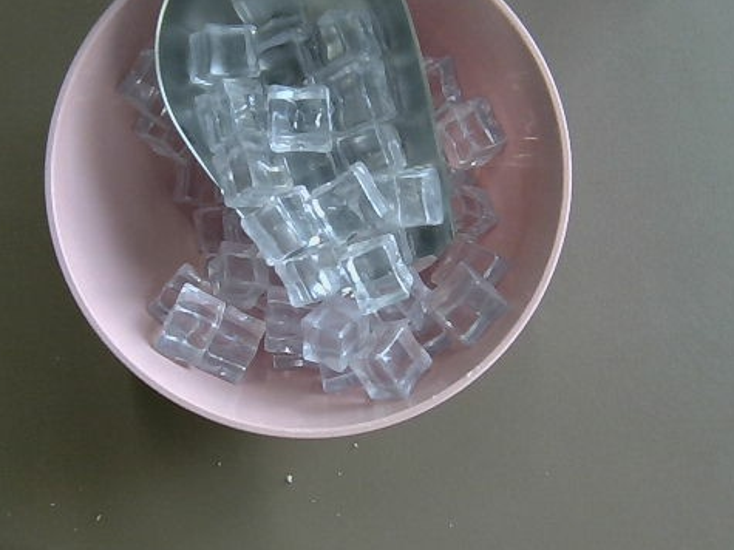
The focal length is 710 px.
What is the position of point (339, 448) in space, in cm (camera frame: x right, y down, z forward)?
(-1.4, 8.8, 35.7)

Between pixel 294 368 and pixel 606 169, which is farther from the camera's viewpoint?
pixel 606 169

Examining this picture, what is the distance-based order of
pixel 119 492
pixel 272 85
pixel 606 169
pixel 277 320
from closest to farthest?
pixel 272 85 → pixel 277 320 → pixel 119 492 → pixel 606 169

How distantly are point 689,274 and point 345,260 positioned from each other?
195 mm

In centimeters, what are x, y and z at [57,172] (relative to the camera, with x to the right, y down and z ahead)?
(-11.8, -3.9, 26.8)

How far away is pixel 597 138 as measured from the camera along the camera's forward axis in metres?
0.376

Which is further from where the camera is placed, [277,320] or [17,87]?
[17,87]

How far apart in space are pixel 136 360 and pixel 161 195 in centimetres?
10.1

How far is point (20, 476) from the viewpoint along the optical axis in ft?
1.144

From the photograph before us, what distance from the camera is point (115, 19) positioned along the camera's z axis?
0.897 feet

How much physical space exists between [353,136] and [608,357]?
0.180 meters

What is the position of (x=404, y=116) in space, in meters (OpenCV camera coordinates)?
(0.014, -0.062, 0.283)

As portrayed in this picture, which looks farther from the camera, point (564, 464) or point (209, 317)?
point (564, 464)

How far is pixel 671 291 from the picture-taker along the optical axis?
1.217 ft

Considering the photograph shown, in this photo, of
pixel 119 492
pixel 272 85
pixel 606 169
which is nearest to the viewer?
pixel 272 85

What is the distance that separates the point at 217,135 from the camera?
0.921 feet

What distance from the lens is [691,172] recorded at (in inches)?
14.82

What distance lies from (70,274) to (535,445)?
23.6 cm

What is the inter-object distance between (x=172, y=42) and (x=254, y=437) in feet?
0.628

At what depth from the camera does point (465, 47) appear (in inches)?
12.14

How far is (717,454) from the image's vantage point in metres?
0.365

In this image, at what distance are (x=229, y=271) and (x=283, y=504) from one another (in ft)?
0.413

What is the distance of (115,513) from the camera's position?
349 mm
